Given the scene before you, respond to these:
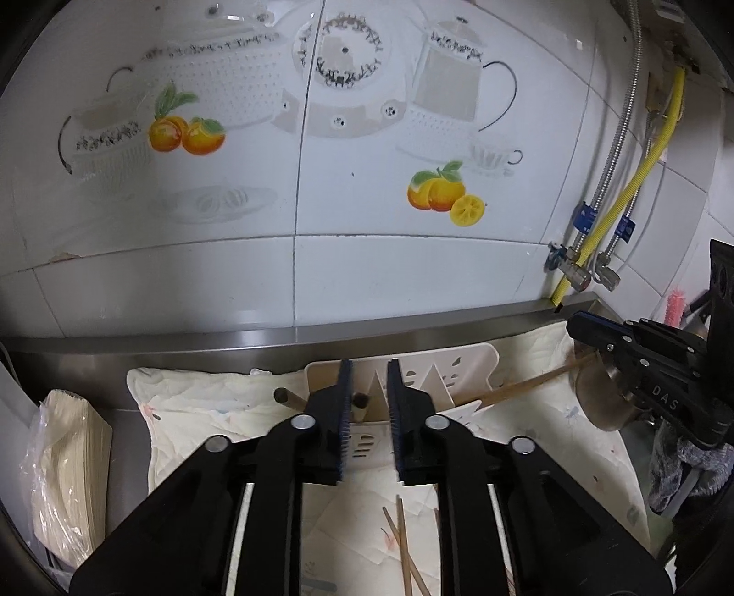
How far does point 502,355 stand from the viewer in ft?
1.39

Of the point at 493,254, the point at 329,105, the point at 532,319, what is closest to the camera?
the point at 329,105

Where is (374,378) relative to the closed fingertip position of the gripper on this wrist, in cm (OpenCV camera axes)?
(0.5, 4.3, 12.8)

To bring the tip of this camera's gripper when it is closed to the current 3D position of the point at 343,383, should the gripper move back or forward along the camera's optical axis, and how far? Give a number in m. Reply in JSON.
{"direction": "back", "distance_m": 0.029}

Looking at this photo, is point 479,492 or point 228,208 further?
point 228,208

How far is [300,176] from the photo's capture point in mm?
208

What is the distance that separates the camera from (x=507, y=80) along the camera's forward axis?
0.19 metres

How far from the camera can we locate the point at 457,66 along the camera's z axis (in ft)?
0.57

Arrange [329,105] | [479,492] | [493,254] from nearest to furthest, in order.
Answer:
[479,492] → [329,105] → [493,254]

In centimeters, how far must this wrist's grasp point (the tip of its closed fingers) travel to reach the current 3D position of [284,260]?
16.1

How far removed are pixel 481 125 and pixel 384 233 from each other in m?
0.14

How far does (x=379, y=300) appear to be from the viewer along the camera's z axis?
0.32 m

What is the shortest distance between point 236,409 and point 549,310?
0.51 metres

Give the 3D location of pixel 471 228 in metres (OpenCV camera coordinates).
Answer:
(0.113, -0.076, 0.296)

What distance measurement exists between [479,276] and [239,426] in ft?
1.16

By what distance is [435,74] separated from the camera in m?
0.18

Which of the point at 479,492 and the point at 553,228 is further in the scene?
the point at 553,228

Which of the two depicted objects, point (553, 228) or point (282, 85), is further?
point (553, 228)

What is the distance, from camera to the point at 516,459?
2.17 inches

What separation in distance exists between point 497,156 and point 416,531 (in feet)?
1.36

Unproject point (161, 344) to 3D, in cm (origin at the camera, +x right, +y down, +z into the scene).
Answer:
(-22.4, 5.3, 24.1)

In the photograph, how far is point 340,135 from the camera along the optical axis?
0.643 ft

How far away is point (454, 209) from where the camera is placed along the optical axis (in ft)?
0.90

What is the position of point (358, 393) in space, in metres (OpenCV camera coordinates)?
(-0.010, 0.092, 0.258)

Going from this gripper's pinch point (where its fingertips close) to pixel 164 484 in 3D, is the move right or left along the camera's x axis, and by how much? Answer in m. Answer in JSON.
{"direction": "left", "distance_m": 0.048}

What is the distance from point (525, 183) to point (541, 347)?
0.33 m

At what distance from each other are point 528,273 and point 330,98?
365 mm
